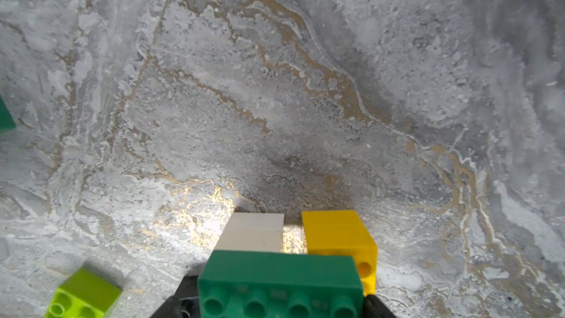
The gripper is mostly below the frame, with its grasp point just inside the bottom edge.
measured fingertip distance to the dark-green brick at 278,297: 11 millimeters.
